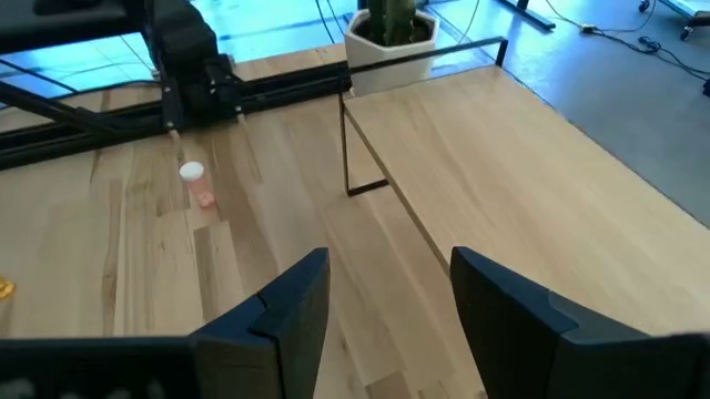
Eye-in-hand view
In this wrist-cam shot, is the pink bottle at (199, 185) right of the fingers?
no

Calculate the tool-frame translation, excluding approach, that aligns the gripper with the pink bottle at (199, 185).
218 mm left, 87 mm down

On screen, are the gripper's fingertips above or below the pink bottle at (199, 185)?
below

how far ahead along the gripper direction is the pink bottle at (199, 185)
335 mm

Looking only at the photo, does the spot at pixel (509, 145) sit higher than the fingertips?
yes

